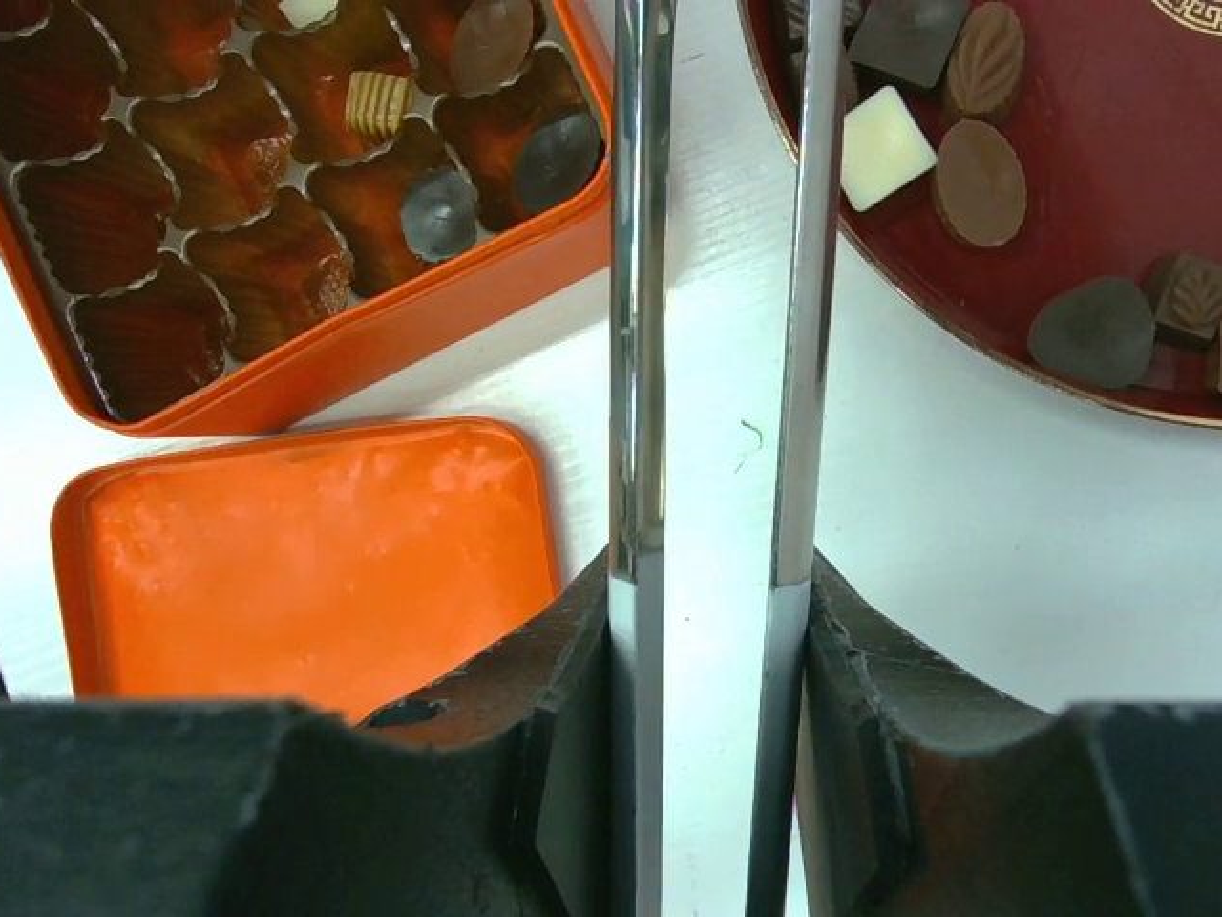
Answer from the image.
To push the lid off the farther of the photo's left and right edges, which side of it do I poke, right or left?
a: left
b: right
a

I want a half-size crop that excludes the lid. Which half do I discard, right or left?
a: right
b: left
b

